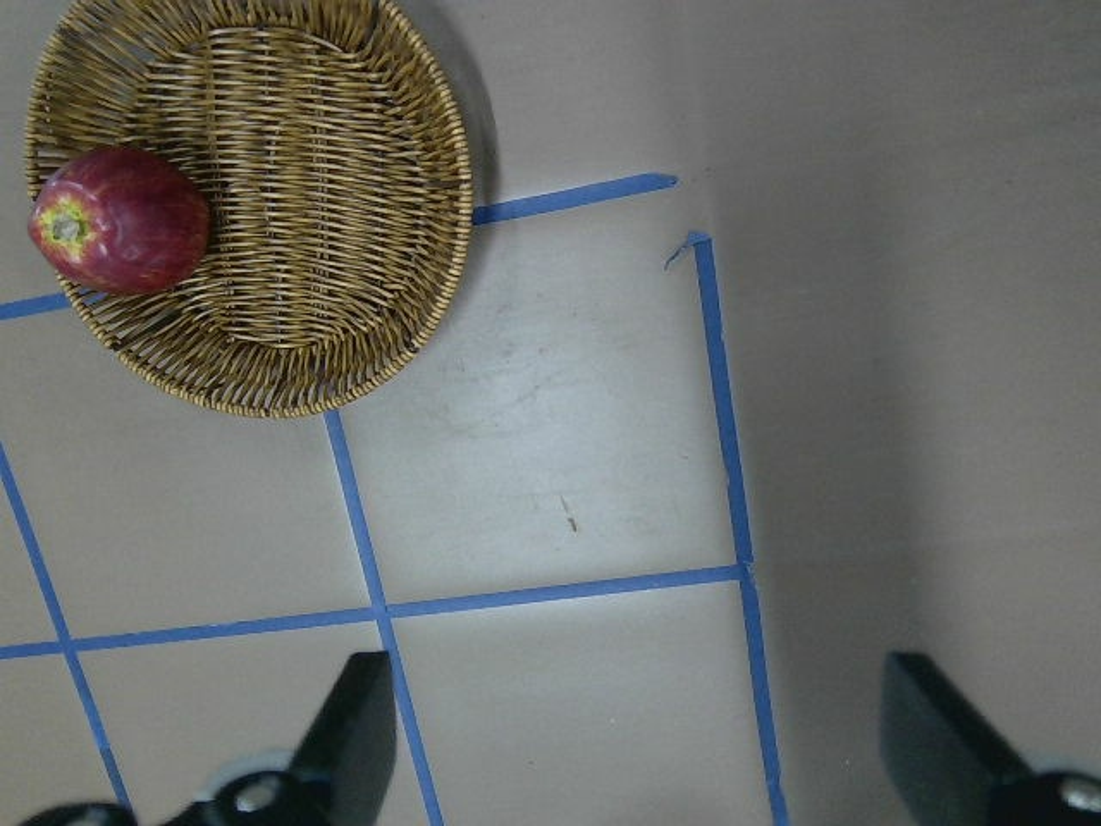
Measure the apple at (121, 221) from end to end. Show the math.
Physical span ≈ 8.0 cm
Endpoints: (97, 290), (146, 152)
Apparent span = √((146 - 97)² + (290 - 152)²) = 146 px
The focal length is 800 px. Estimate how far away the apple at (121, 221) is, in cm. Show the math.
Depth = focal length · physical span / apparent span = 800 · 8.0 / 146 = 43.8 cm
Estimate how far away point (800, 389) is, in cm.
46.3
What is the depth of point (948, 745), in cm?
11.9
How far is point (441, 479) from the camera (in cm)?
50.7
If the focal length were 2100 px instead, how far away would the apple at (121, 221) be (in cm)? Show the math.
Depth = focal length · physical span / apparent span = 2100 · 8.0 / 146 = 115.1 cm
